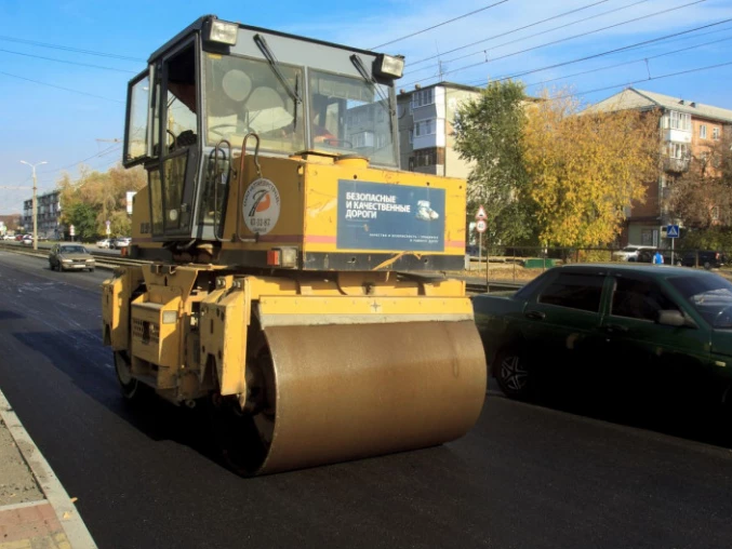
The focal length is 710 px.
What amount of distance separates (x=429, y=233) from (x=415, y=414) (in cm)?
147

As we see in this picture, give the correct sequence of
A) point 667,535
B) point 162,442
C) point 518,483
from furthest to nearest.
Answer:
point 162,442, point 518,483, point 667,535

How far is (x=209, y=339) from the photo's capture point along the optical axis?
17.3 feet

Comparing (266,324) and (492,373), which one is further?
(492,373)

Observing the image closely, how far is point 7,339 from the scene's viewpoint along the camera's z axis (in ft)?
39.8

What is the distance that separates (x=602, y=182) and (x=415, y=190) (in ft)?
118

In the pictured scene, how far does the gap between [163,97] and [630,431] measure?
215 inches

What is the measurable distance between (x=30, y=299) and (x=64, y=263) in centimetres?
1466

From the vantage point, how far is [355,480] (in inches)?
210

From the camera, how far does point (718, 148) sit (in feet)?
175

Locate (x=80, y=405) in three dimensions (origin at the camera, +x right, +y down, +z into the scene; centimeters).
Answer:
(-311, 143, 765)

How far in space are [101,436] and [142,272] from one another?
1.75m

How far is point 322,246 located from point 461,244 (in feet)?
4.68

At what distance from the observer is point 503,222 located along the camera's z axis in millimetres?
46922

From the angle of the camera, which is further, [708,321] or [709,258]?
[709,258]

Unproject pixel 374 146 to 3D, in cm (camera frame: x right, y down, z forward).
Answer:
(8, -120, 664)

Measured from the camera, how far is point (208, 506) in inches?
190

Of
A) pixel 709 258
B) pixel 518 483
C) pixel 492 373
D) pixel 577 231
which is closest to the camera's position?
pixel 518 483

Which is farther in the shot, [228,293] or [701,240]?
[701,240]

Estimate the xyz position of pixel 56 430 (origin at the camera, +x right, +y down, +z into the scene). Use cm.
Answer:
(-294, 148, 669)

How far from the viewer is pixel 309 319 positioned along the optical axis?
206 inches

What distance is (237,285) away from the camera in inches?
208

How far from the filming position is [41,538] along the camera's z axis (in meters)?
4.12
